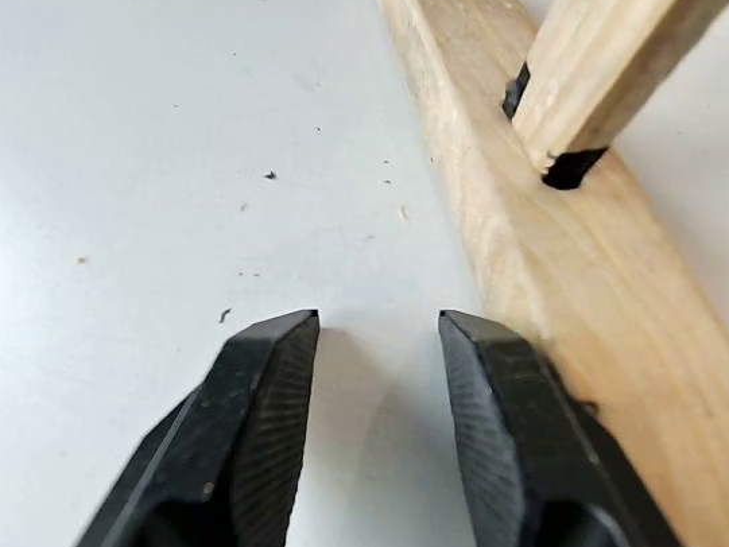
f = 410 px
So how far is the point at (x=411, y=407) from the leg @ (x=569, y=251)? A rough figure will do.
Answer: Close to 49 millimeters.
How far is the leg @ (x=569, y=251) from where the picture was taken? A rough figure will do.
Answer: 87 millimeters, roughly.
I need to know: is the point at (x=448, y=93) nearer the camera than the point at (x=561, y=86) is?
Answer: no
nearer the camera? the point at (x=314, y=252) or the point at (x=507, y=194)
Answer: It looks like the point at (x=507, y=194) is nearer.
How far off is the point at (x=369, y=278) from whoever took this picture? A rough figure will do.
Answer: 111 millimeters, roughly.
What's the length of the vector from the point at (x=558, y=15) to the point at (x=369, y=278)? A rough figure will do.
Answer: They're about 69 millimeters apart.
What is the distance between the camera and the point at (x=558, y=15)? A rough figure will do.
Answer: Looks like 80 millimeters.
